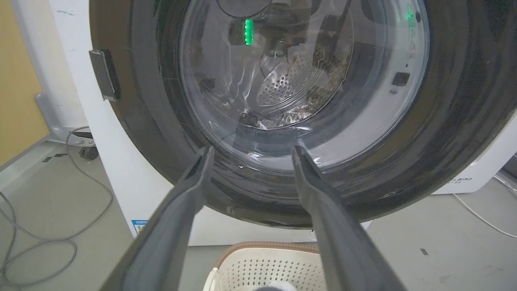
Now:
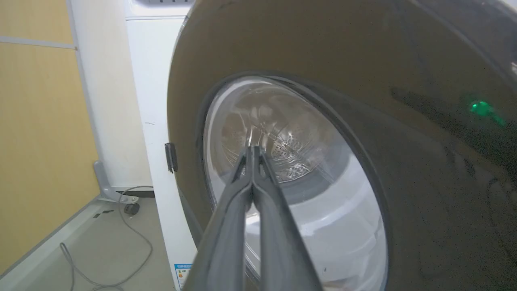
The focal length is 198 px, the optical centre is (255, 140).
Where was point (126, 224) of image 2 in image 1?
[80, 170]
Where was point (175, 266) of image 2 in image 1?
[133, 222]
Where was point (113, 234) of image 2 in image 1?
[66, 181]
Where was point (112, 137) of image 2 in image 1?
[57, 63]
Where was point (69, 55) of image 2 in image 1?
out of view
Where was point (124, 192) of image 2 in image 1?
[79, 134]
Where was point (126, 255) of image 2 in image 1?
[80, 205]
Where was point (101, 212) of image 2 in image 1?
[52, 156]
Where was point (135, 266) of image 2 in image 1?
[90, 219]
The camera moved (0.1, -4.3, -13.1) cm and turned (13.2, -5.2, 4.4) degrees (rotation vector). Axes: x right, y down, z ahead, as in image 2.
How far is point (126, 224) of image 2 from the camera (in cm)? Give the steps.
Match in image 1: (80, 170)
Lens distortion: small
With the camera's turn undone = (80, 170) rotated by (-13.2, 5.2, -4.4) degrees = (104, 228)
Parallax in x = 104 − 126 = -22 px
Pixels from centre = 104 − 255 = -151 px
Depth = (focal length × move right − pixels from centre × move ahead) ÷ parallax = (198 × 0.1 − (-151) × (-13.1)) ÷ (-22) = (19.8 − 1978.1) ÷ (-22) = -1958.3 ÷ (-22) = 89.0 cm
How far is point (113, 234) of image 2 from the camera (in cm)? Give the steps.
Match in image 1: (66, 181)
Lens distortion: too large to triangulate
Depth by eye ≈ 82.2 cm
